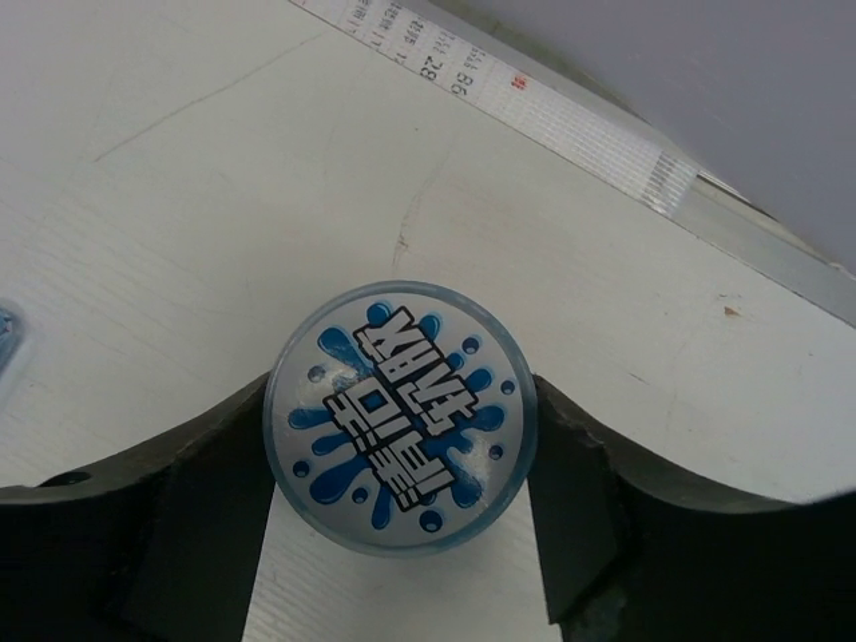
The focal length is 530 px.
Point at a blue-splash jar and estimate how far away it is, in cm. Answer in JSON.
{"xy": [403, 415], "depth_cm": 11.9}
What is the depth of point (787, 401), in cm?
20.4
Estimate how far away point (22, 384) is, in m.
0.18
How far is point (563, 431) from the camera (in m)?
0.10
